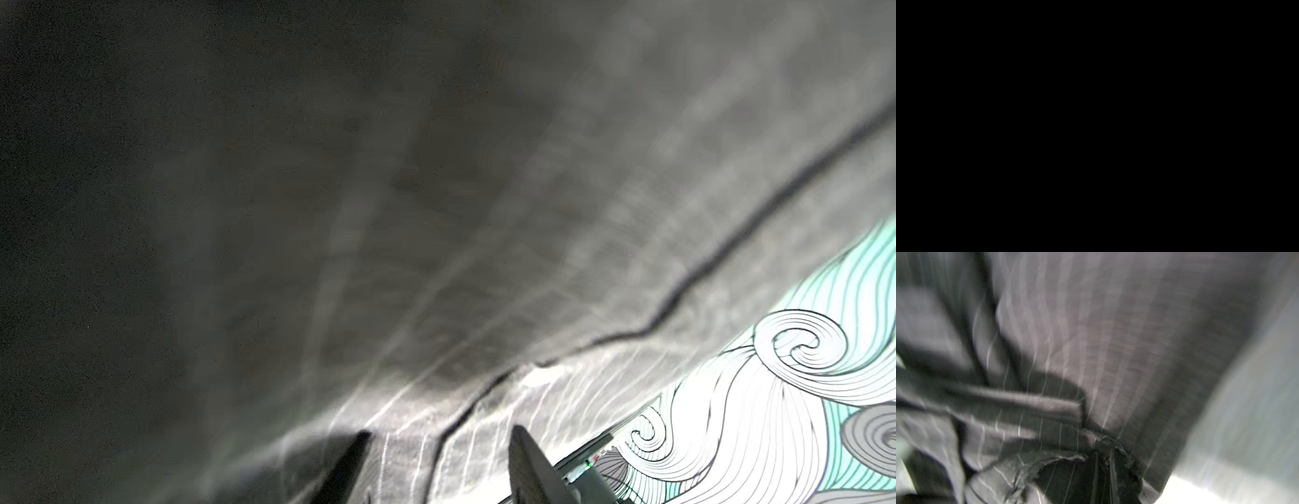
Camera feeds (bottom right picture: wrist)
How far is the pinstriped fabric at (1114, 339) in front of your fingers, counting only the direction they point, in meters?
0.017 m
